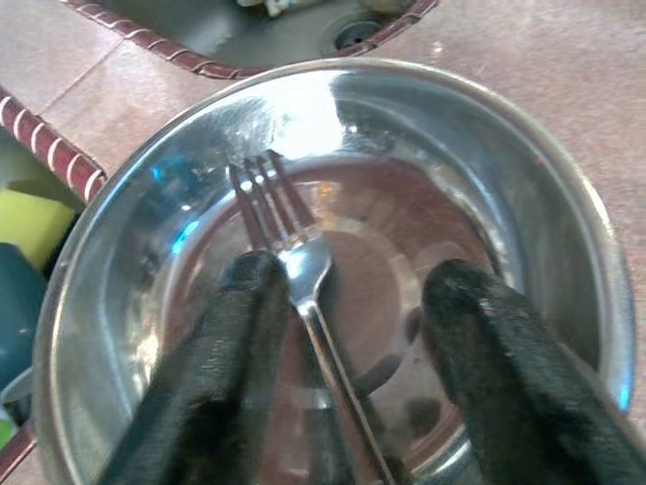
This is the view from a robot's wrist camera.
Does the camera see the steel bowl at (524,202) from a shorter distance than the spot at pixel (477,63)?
yes
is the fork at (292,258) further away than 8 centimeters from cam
yes
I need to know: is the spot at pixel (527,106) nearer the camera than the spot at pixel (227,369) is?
no
